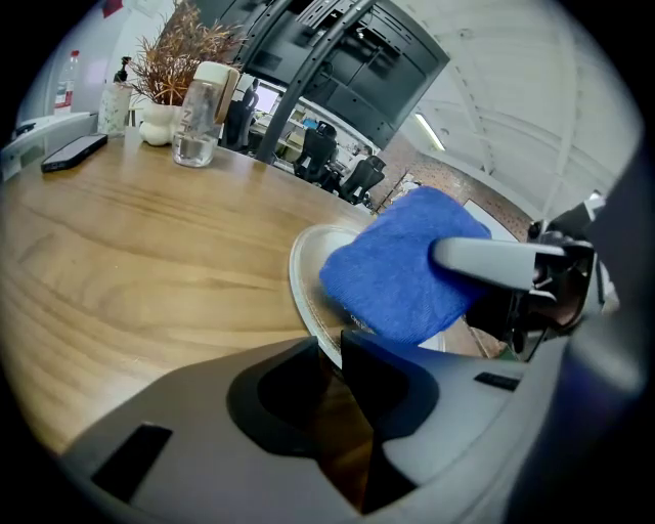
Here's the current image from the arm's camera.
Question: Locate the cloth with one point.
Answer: <404, 262>

